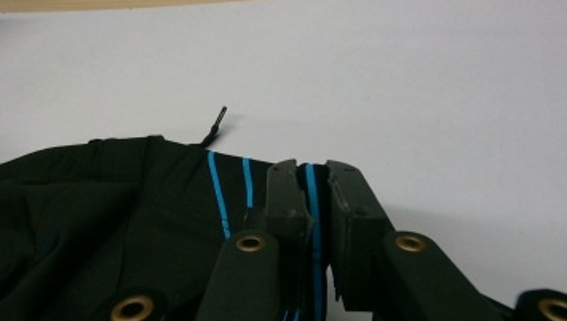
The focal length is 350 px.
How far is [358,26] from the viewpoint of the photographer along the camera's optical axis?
0.259 metres

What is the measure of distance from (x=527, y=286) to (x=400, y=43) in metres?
0.166

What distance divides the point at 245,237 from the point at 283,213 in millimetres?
11

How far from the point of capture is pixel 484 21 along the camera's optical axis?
0.770 ft

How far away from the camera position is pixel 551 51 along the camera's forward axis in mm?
206

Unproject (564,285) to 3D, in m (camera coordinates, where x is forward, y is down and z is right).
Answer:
(0.130, 0.047, 0.107)

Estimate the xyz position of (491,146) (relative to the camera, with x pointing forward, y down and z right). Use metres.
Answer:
(0.174, -0.007, 0.105)

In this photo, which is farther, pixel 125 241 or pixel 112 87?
pixel 112 87

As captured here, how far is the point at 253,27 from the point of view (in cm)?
28.8

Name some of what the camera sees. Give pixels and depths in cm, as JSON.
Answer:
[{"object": "shorts", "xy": [104, 217], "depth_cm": 19.0}]

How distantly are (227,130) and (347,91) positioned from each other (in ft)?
0.259

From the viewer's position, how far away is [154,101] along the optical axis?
9.97 inches

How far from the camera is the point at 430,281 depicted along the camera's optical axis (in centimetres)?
6.0

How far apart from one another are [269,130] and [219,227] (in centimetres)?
6.8

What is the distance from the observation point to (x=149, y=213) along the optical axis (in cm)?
19.0

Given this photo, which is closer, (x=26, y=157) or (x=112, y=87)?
(x=26, y=157)

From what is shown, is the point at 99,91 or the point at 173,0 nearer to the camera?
the point at 99,91

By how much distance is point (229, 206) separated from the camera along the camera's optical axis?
0.595 feet
